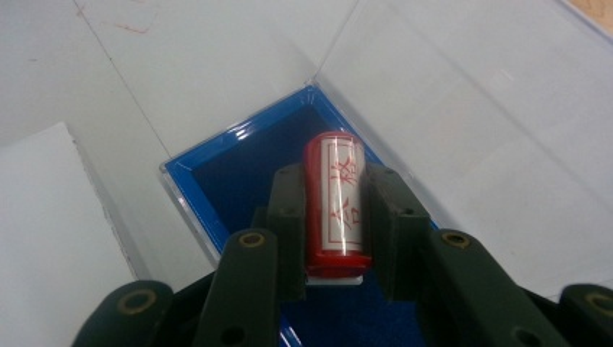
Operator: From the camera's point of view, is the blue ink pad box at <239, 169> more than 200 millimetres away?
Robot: No.
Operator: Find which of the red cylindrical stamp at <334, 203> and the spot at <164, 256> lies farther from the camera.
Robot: The spot at <164, 256>.
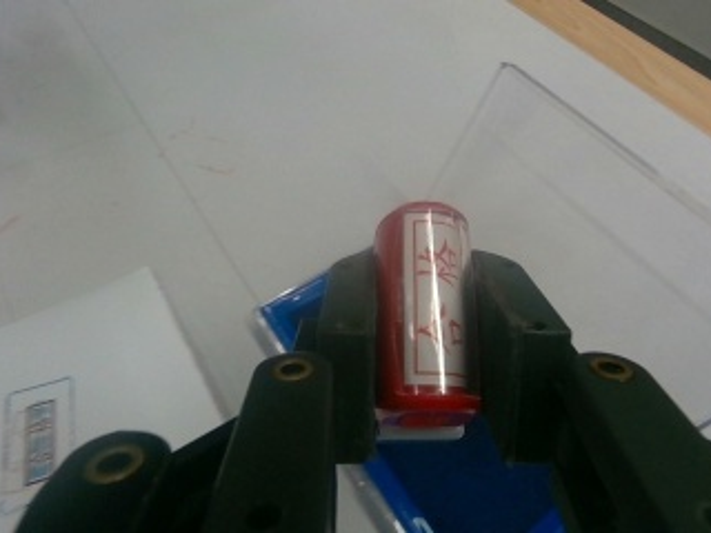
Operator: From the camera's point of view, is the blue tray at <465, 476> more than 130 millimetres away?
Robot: Yes.
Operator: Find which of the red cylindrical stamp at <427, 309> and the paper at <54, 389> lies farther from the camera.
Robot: The paper.
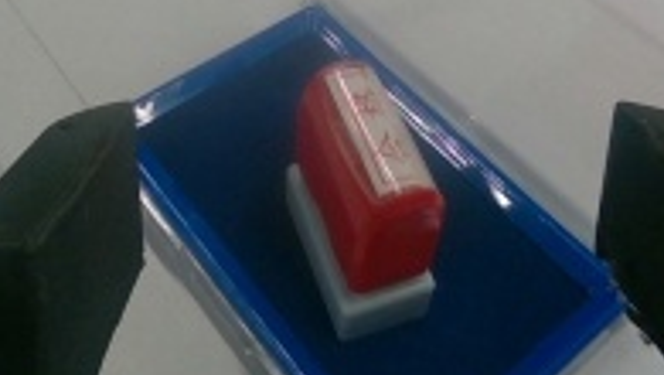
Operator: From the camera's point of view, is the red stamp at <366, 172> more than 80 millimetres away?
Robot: Yes.
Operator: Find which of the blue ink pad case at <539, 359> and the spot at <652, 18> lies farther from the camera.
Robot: The spot at <652, 18>.
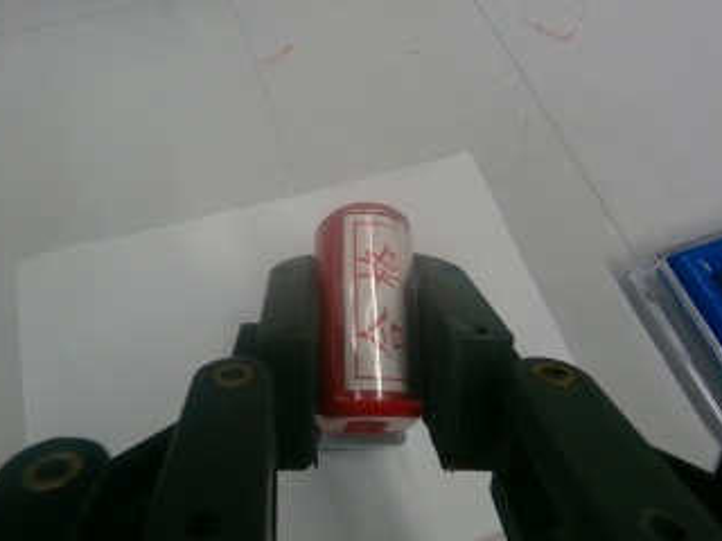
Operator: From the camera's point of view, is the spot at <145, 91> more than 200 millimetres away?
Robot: No.
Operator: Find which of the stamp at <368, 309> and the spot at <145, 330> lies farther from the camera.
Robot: The spot at <145, 330>.
